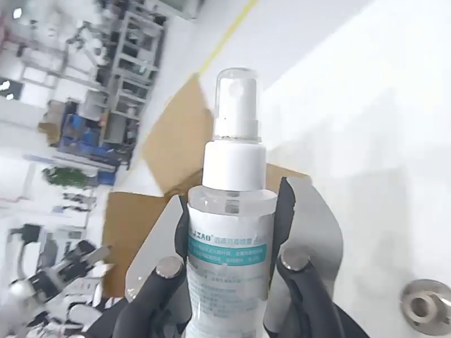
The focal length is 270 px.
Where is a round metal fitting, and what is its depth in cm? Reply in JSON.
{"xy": [430, 305], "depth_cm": 24.9}
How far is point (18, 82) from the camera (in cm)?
566.6
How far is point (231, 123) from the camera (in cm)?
10.9
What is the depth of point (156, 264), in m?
0.091
